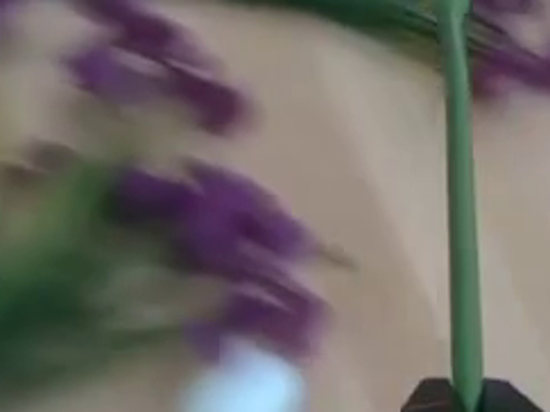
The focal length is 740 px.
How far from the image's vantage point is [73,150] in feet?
1.018

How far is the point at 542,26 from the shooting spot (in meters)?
0.420

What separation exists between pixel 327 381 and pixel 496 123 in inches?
6.80

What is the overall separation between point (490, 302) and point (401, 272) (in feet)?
0.156

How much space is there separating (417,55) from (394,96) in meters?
0.031

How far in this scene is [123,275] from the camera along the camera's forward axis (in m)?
0.279

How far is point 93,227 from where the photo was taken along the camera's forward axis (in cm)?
27.1

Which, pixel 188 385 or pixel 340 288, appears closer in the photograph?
pixel 188 385

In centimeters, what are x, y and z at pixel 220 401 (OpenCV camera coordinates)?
(-1.8, 6.9, 25.6)

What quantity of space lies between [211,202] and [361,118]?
0.109 m

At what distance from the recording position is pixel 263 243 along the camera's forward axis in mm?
266

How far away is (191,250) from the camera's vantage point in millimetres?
293

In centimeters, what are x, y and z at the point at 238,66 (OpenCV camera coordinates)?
(-1.5, -6.3, 34.9)

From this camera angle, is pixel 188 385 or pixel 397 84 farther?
pixel 397 84

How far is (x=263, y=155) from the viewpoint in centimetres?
33.4

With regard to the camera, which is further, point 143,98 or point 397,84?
point 397,84

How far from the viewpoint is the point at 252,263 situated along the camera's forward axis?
0.862 ft
